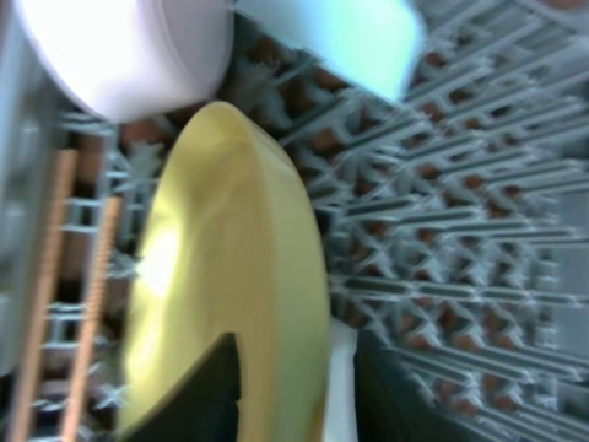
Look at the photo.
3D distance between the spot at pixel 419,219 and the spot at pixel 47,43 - 29.0 centimeters.
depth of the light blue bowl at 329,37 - 21.2 centimeters.
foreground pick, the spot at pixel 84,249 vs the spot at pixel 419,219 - The spot at pixel 84,249.
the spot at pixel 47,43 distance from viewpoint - 15.9 centimeters.
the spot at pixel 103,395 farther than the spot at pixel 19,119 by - 8.4 centimeters.
